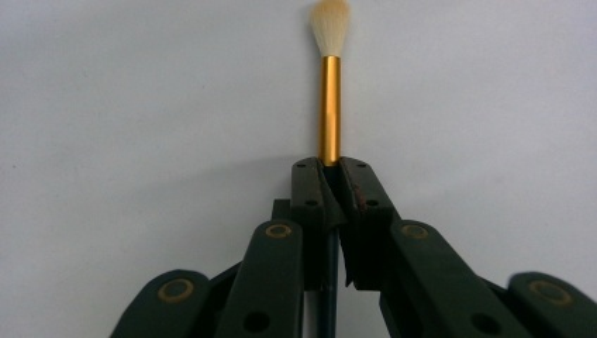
- Checking: how far is the brush at (328, 106) from my camera right now? Use mm.
- 103 millimeters
- From the camera, how far is pixel (73, 80)? Use mm.
- 101 millimeters
- Could you work out the distance between pixel (525, 16) and the brush at (328, 106)? Use mm.
- 76 millimeters
- Work out how far the white counter at (141, 106) is from the camera's viewpoint. Use mm.
- 103 millimeters
